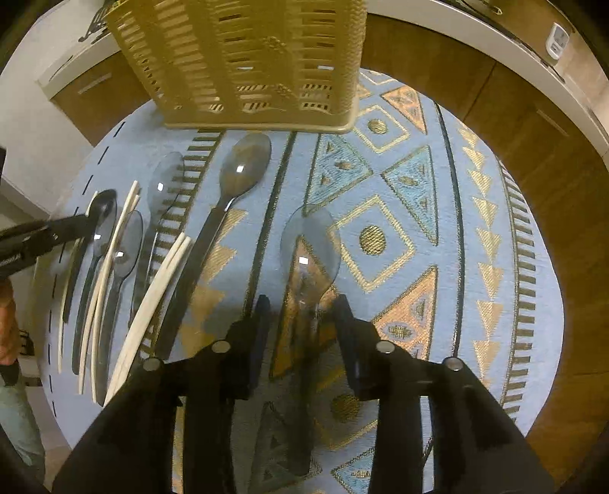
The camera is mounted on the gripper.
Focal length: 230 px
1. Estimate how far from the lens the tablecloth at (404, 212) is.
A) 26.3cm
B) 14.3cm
B
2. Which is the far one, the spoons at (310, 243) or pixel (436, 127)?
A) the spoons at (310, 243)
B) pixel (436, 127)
B
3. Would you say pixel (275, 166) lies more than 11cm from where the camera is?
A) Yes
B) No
A
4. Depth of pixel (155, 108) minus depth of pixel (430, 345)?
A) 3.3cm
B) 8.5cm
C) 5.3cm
B
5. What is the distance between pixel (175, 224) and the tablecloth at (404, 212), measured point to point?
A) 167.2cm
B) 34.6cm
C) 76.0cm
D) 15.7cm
D
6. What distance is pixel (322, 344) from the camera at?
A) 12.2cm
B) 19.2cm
A
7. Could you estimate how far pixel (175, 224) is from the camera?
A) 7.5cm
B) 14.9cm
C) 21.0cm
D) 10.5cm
B
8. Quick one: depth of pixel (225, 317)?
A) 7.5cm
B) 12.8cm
B
